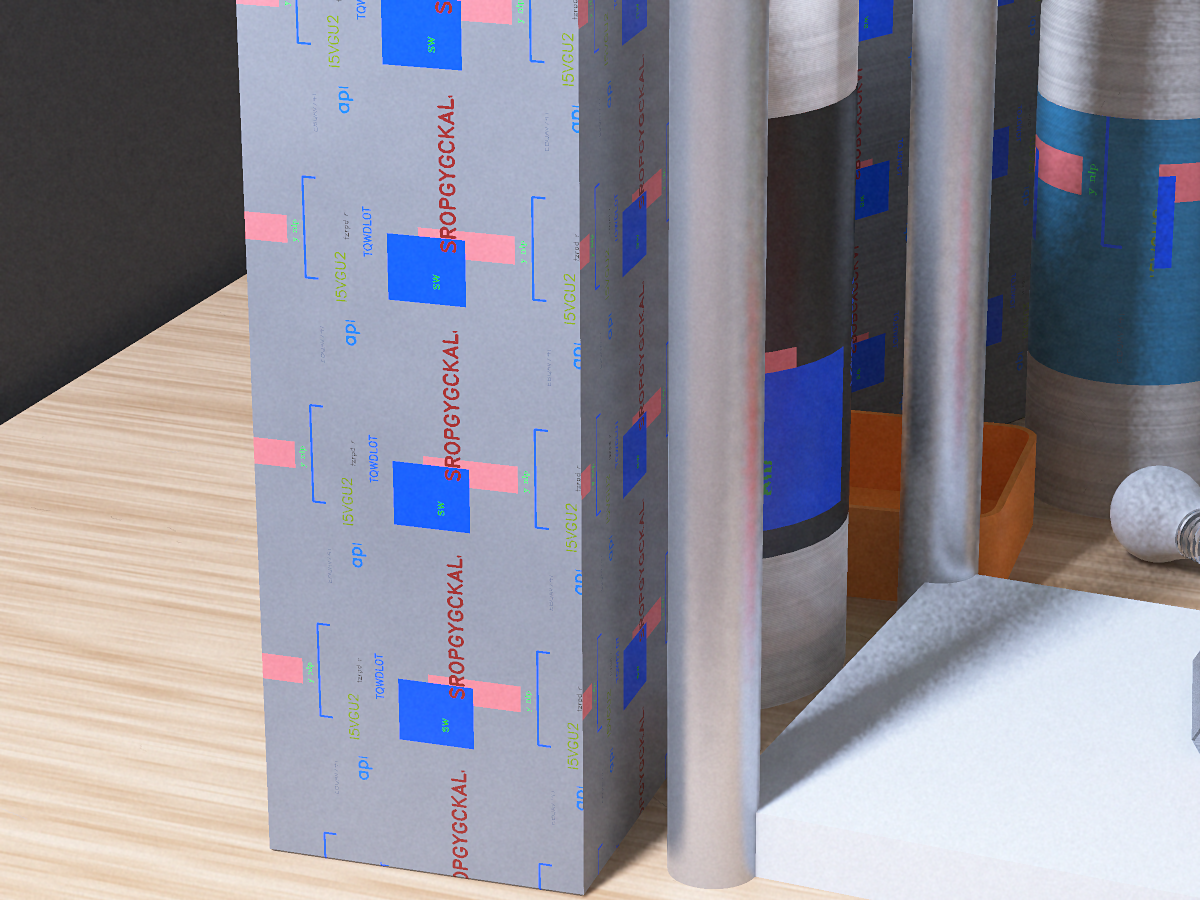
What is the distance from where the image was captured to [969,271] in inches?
35.90

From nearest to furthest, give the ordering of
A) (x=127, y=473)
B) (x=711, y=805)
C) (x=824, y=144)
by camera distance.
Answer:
(x=711, y=805)
(x=824, y=144)
(x=127, y=473)

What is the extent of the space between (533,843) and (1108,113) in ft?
0.949

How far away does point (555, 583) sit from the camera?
0.789m

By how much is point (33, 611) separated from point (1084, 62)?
31.4 cm

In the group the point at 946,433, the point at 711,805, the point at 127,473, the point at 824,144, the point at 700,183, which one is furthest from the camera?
the point at 127,473

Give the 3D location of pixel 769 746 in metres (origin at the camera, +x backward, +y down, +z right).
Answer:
(-0.849, 0.068, 0.039)

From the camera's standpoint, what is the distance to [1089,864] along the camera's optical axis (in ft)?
2.601

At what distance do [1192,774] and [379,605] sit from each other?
0.619 ft

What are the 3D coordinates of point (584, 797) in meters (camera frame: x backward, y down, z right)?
(-0.806, 0.076, -0.003)

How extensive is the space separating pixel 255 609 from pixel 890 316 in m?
0.206

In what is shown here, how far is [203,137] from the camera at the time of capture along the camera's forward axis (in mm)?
1218

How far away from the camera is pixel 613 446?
2.620 ft

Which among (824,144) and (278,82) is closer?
(278,82)

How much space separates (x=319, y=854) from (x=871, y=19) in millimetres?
306

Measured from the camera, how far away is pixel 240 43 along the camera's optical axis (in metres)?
0.769

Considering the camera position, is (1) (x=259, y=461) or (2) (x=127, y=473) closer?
(1) (x=259, y=461)

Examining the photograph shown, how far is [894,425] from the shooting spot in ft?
3.379

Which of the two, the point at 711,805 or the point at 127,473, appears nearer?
the point at 711,805

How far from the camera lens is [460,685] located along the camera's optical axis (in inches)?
31.68

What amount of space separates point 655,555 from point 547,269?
0.327 feet

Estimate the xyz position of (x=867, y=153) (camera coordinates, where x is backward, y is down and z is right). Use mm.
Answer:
(-1020, -82, 74)

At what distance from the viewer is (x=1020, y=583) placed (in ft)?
3.083
